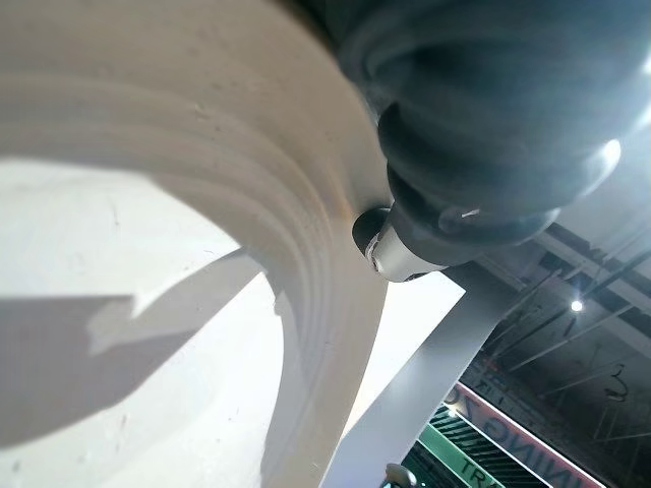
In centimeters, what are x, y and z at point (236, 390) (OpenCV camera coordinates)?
(-4.3, 5.7, 14.1)

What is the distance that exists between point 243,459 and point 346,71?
6.14 inches

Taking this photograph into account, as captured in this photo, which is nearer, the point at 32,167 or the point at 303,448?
the point at 32,167

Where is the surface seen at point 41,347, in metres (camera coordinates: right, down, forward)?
(-0.091, 0.027, 0.099)

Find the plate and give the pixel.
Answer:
[202, 255]

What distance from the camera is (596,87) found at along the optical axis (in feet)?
0.144

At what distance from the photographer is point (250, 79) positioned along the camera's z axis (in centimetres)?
9.8

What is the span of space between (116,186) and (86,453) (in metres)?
0.091

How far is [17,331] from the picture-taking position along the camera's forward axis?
94mm

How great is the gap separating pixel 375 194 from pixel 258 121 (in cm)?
4.9

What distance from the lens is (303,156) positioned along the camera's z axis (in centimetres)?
11.8

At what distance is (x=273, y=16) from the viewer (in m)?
0.086

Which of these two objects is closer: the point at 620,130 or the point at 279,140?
the point at 620,130

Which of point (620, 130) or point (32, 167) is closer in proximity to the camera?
point (620, 130)

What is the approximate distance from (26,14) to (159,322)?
95 mm

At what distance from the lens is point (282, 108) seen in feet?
0.346

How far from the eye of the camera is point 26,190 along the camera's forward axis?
0.294 feet

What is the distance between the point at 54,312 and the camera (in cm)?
10.0
